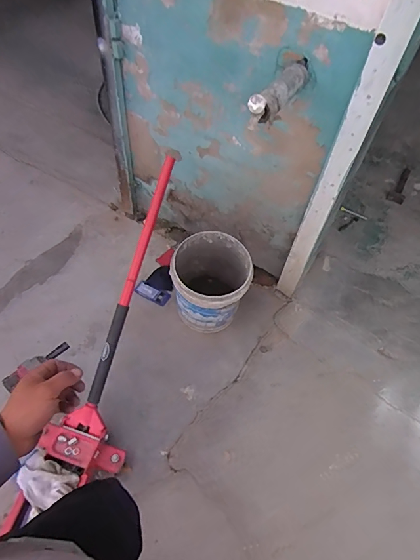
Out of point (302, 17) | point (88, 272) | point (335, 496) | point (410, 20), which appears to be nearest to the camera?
point (410, 20)

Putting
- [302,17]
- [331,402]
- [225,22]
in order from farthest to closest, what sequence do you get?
[331,402], [225,22], [302,17]

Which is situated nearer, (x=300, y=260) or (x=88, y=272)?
(x=300, y=260)

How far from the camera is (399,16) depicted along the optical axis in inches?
35.36

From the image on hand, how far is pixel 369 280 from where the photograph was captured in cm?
186.2

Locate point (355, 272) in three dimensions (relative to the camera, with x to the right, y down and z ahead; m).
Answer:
(0.692, -0.036, 1.877)

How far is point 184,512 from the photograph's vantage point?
135.4cm

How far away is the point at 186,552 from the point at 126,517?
0.557 metres

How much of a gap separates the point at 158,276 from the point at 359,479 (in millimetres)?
1136

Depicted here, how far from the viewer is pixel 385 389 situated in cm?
160.3

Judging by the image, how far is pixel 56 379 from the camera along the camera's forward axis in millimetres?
534

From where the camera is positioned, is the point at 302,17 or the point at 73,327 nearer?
the point at 302,17

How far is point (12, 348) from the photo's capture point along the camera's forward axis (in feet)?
5.385

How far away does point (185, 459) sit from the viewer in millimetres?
1444

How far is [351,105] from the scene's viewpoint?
3.541 ft

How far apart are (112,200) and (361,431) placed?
1.585m

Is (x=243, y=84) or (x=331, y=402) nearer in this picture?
(x=243, y=84)

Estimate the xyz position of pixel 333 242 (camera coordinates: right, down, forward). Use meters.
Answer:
(0.615, -0.185, 1.971)

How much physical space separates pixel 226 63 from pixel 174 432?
1.292 m

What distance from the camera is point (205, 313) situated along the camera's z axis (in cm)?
150.7

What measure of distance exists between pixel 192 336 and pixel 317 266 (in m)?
0.678

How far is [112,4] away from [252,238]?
972 mm

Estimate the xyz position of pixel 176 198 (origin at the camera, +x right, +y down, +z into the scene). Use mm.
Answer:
(-156, -377, 1818)
